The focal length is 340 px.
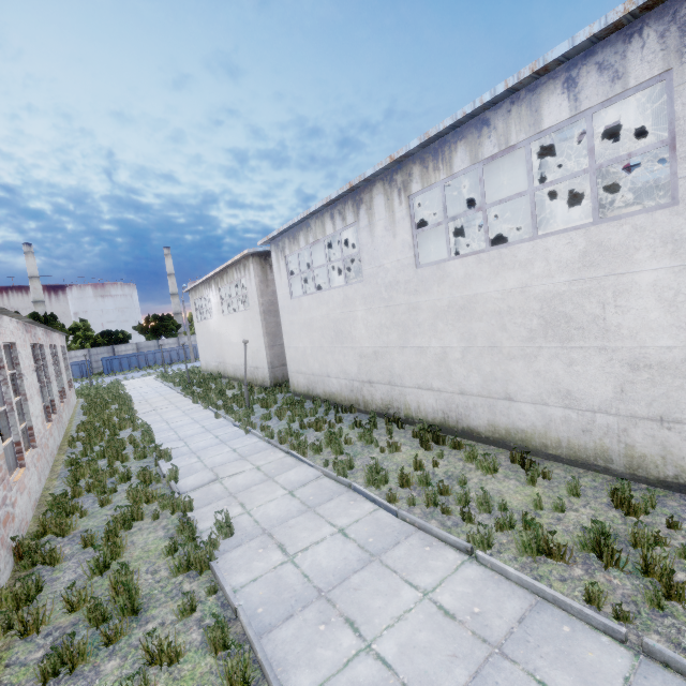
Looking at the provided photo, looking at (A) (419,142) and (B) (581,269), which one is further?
(A) (419,142)

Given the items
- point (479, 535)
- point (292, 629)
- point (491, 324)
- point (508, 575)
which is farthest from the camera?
point (491, 324)

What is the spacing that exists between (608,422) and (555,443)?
3.90 ft

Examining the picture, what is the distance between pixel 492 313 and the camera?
8.33 meters

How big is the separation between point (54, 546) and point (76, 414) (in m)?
17.1

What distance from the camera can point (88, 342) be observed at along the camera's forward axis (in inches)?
2120

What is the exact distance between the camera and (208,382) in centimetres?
2603

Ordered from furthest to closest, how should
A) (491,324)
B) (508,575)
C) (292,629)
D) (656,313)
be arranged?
(491,324) > (656,313) > (508,575) > (292,629)

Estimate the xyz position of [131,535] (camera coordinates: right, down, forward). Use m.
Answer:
(-4.28, 3.89, 6.93)

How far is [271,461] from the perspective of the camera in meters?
9.74

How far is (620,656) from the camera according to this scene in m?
3.54

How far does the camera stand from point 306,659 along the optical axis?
394 cm

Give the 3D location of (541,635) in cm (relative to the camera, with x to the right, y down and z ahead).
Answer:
(224, 329, 387)

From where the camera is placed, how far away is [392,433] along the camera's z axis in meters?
10.6

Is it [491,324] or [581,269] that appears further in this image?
[491,324]

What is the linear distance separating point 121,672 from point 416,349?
8.88 m

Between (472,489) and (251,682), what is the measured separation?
495 cm

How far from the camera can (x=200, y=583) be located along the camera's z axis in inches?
210

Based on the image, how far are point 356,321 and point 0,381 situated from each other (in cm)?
995

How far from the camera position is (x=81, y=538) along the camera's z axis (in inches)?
260

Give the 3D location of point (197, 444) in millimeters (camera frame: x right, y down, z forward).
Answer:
(-5124, 3574, 12102)

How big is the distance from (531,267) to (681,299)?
2515 mm

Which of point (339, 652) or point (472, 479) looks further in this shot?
point (472, 479)
